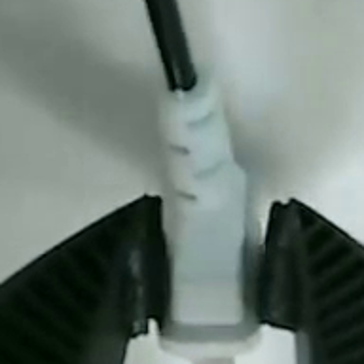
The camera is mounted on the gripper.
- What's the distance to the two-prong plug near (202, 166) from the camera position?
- 11.8 centimeters.
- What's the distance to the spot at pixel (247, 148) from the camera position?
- 12.1 centimeters.
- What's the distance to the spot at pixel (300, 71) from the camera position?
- 11.0 centimeters.
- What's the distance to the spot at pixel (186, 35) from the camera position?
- 10.8 centimeters.
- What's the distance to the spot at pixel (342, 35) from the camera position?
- 10.5 centimeters.
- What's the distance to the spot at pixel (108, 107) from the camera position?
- 12.0 centimeters.
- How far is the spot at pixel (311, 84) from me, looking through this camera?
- 11.1 centimeters.
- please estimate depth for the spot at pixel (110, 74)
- 11.5 centimeters.
